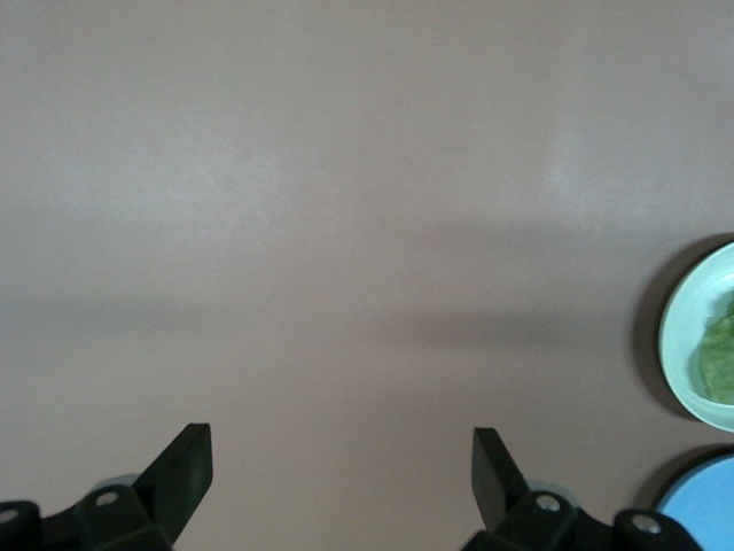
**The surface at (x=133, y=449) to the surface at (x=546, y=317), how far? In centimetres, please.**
43.2 centimetres

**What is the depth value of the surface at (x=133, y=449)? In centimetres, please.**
44.4 centimetres

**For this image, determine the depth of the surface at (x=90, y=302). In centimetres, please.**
42.3 centimetres

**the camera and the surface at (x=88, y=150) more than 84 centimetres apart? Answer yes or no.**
No

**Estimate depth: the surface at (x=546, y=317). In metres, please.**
0.433 metres

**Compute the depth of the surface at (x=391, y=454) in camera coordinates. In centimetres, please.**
45.3 centimetres

